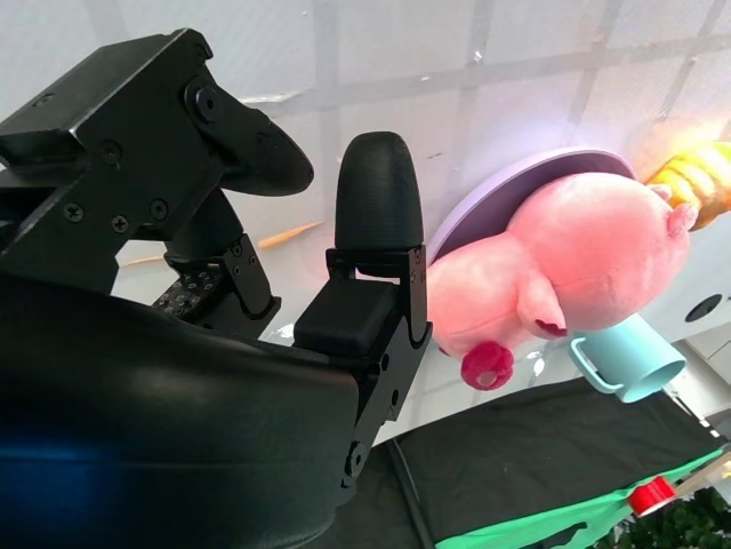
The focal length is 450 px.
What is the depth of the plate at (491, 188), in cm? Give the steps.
True size: about 13.2 cm
Edge pixels: (438, 229), (610, 153)
Apparent size = sqrt((610 - 438)^2 + (229 - 153)^2) = 188 px
Depth = focal length * true size / apparent size = 450 * 13.2 / 188 = 31.6 cm
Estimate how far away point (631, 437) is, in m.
0.947
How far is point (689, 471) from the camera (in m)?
0.983
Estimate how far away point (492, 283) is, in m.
0.303
